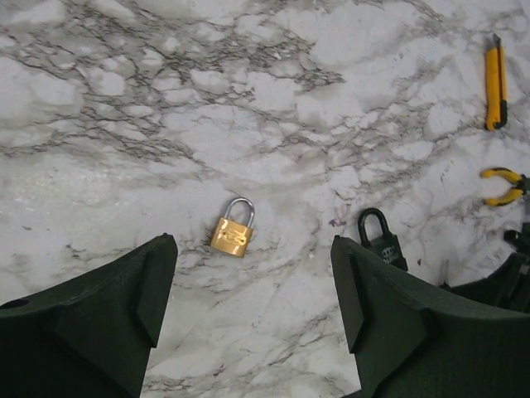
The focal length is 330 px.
### Picture the camera frozen in place: which way must the black padlock located at <385, 246> move to reach the horizontal centre of the image?
Left

### For a robot that picked up the brass padlock located at <230, 238>, which way would it carry it to reach the black padlock located at <385, 246>, left or right in the frame?
Right

### Would a finger opening of 20 millimetres be wide enough for the brass padlock located at <230, 238>?
No

